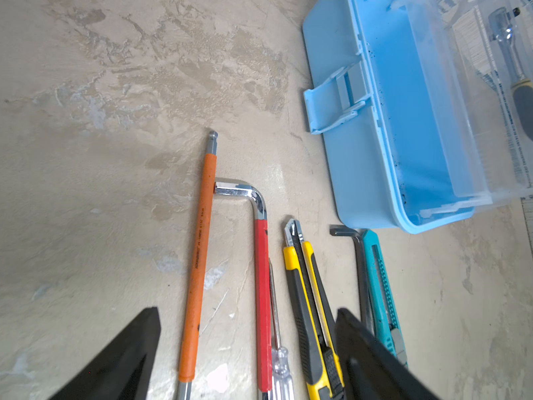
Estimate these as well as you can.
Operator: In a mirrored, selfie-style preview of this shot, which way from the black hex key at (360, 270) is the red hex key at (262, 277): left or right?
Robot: right
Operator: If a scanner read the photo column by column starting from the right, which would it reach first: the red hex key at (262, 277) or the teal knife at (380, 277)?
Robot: the teal knife
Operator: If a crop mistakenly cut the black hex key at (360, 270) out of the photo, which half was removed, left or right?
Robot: right
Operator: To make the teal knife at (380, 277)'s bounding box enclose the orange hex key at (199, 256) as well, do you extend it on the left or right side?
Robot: left
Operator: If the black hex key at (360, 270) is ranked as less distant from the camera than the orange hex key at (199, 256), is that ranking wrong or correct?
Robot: wrong
